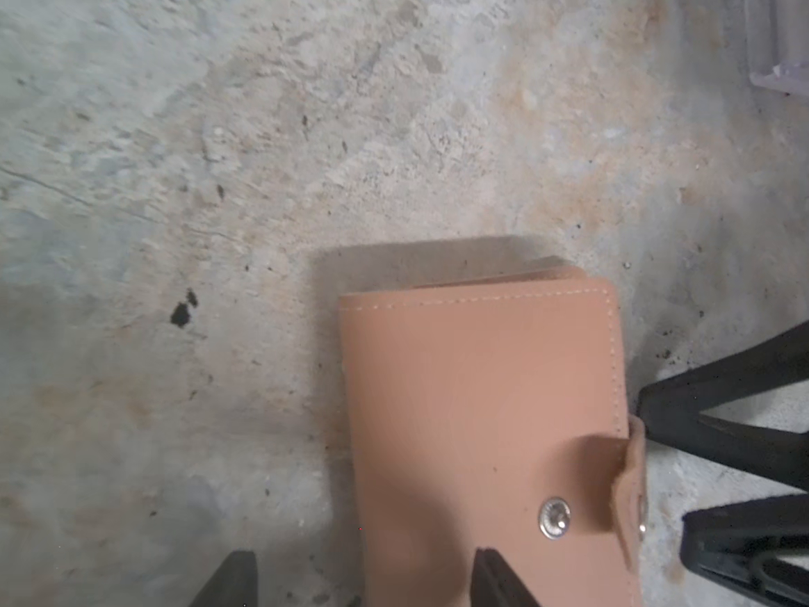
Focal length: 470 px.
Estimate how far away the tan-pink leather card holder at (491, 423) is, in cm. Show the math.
Actual span ≈ 6.6 cm
Edges: (357, 505), (642, 478)
Span in the image = √((642 − 357)² + (505 − 478)²) = 286 px
Depth = focal length × actual span / span in the image = 470 × 6.6 / 286 = 10.8 cm
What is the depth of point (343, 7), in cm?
11.2
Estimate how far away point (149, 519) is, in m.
0.09
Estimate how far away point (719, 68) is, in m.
0.17
